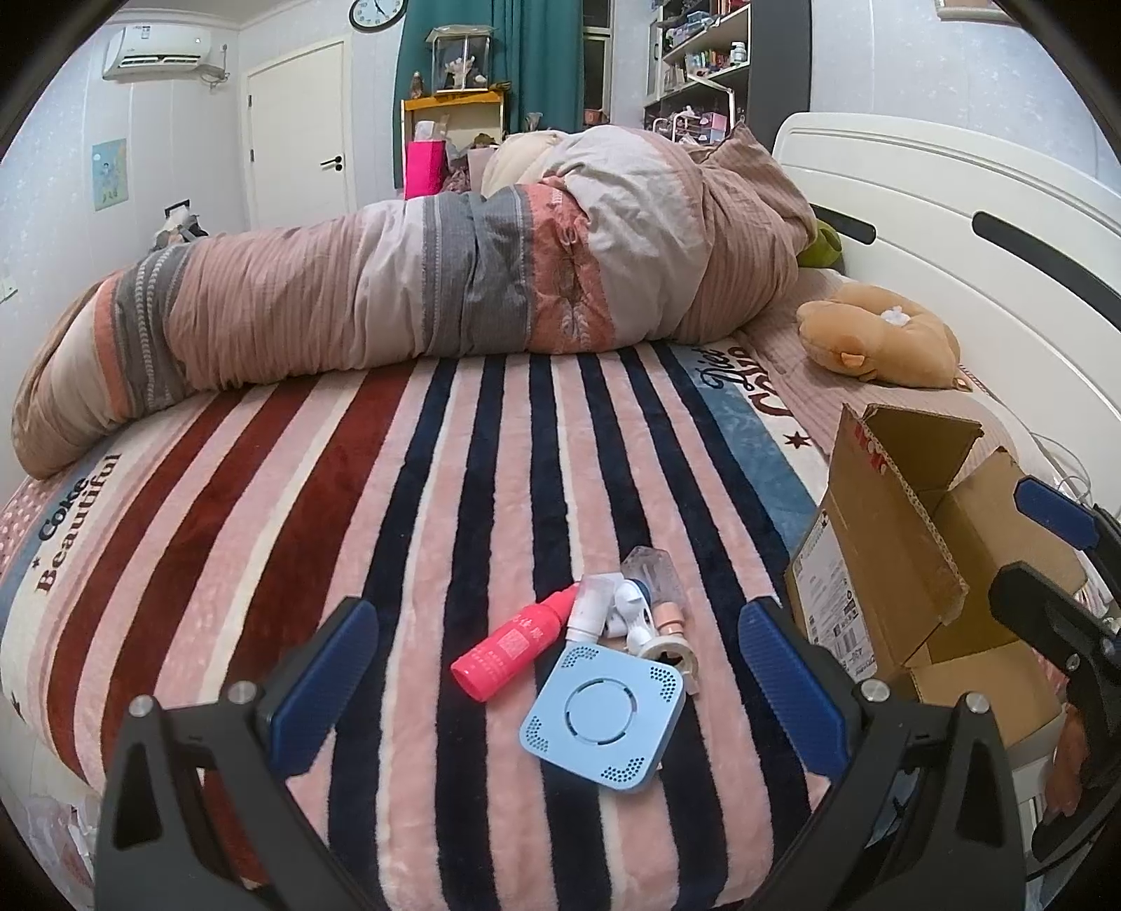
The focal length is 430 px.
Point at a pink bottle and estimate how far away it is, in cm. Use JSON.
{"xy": [516, 642], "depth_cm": 26.1}
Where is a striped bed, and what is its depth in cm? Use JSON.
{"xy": [491, 435], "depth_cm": 48.5}
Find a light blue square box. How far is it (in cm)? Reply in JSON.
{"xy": [603, 715], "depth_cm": 21.5}
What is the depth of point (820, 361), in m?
0.487
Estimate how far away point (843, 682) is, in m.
0.066
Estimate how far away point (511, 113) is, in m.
1.978
